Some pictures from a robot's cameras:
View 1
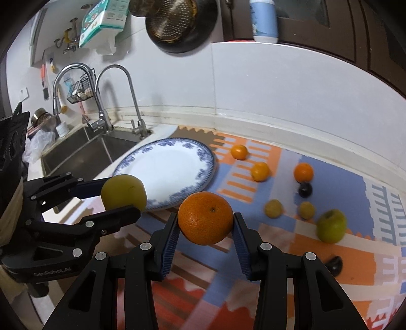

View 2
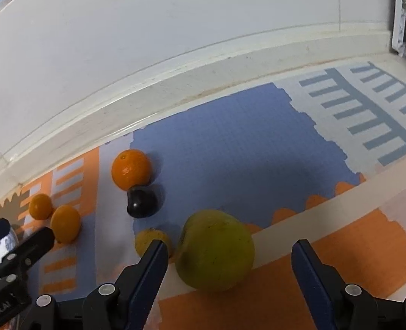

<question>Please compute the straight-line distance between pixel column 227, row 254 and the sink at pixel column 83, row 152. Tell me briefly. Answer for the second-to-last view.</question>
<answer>About 0.606 metres, straight-line.</answer>
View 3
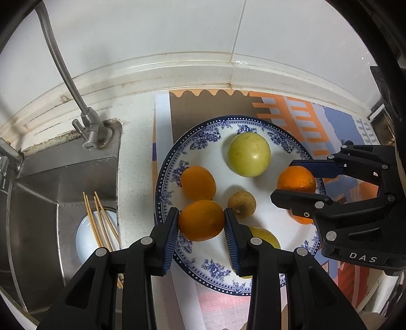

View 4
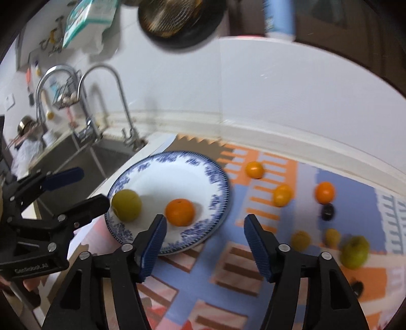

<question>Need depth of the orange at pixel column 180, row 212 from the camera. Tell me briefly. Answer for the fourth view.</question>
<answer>Roughly 0.192 metres from the viewpoint.</answer>
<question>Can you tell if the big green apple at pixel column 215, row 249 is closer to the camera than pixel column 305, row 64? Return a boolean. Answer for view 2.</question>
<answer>True</answer>
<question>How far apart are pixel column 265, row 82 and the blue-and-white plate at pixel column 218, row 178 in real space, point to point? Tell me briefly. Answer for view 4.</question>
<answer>Around 0.212 metres, point to point.</answer>
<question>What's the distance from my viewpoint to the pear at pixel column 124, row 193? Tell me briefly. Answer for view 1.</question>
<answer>It's 0.127 metres away.</answer>
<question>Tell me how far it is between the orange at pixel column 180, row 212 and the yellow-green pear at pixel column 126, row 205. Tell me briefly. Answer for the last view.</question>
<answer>~0.080 metres</answer>
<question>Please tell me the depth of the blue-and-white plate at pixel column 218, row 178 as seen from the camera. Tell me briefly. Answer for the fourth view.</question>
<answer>The camera is 0.263 metres from the blue-and-white plate at pixel column 218, row 178.</answer>
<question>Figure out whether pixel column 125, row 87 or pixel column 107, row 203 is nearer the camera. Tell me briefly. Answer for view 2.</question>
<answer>Closer: pixel column 107, row 203</answer>
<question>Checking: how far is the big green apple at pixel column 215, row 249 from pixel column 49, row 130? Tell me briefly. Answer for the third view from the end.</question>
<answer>~0.306 metres</answer>
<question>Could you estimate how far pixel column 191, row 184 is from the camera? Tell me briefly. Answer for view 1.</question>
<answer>That's 0.261 metres.</answer>
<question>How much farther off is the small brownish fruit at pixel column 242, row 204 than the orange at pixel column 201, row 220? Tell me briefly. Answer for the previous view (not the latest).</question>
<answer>I'd say 0.036 metres.</answer>
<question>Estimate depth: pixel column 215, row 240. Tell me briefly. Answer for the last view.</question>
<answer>The depth is 0.193 metres.</answer>
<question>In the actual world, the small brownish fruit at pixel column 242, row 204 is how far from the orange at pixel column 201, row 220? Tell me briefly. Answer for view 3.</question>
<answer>Roughly 0.052 metres in a straight line.</answer>
